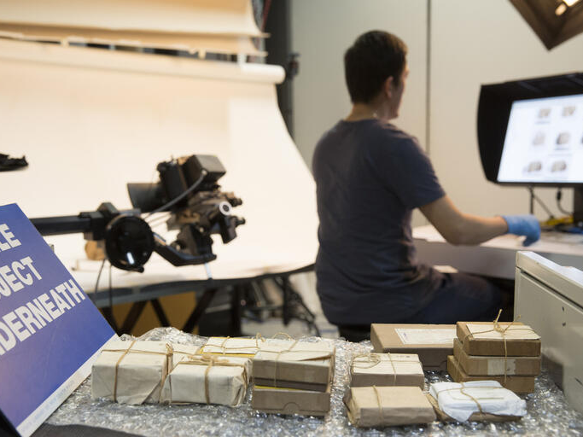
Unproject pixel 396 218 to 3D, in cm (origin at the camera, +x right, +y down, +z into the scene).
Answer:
(32, 0, 151)

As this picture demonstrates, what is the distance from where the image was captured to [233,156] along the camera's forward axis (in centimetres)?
253

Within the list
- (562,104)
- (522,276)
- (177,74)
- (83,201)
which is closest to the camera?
(522,276)

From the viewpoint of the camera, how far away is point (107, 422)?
708 millimetres

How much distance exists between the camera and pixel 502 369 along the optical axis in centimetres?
77

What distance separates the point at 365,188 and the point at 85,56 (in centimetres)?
151

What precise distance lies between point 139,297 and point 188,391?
88 centimetres

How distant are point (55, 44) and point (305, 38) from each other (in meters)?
1.46

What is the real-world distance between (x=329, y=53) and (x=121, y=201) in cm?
161

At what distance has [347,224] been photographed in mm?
1525

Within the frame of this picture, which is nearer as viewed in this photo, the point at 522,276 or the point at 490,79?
the point at 522,276

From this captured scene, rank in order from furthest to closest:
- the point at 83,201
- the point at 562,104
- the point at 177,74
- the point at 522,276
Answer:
the point at 177,74 → the point at 83,201 → the point at 562,104 → the point at 522,276

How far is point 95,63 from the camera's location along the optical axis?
225 centimetres

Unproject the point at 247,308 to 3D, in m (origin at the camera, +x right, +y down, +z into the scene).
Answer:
(-0.29, 0.58, 3.18)

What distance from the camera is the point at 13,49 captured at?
2.06 m

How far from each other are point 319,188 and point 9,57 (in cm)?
149

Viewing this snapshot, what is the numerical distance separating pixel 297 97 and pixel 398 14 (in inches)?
29.5

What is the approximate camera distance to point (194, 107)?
2.53m

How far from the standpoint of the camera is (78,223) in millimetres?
1371

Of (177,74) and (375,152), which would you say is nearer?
(375,152)

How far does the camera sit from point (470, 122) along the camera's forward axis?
107 inches

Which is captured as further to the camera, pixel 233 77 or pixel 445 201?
pixel 233 77

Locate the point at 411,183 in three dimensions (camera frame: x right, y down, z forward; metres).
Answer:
(0.34, -0.10, 1.42)
